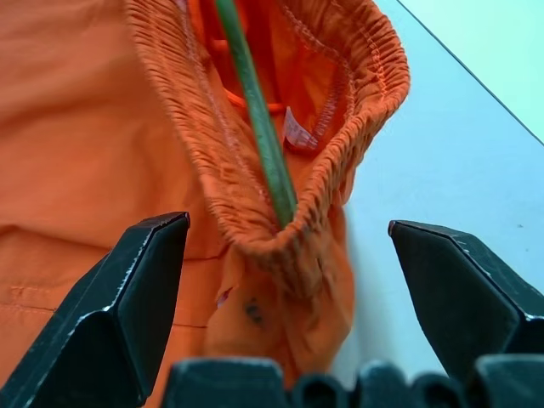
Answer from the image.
[request] does the bunched elastic located at <280, 239> sit closer to the lens than the surface at <62, 152> does
[reply] yes
[request] Find which of the surface at <439, 235> and the surface at <63, 131> lies farther from the camera.
[reply] the surface at <63, 131>
[request] Farther one, the surface at <69, 253> or the surface at <507, 293>?
[reply] the surface at <69, 253>
[request] The surface at <491, 123> is how far from the camera? Measure in centimeters.
[reply] 25.2 cm
[request] Say the depth of the surface at <283, 260>. Measure in centimeters.
[reply] 7.8 cm
[request] Say how far the surface at <283, 260> is from the bunched elastic located at <280, 239>. Measure in centimeters.
[reply] 0.6 cm
